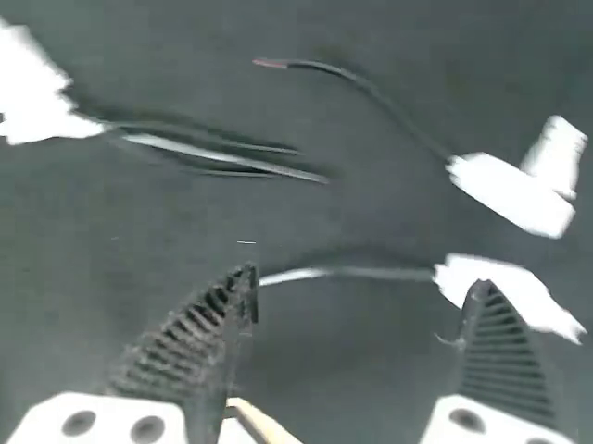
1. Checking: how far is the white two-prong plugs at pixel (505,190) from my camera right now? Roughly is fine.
0.27 m
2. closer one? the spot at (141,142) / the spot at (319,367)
The spot at (141,142)
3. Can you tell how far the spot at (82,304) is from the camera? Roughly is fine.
0.26 m
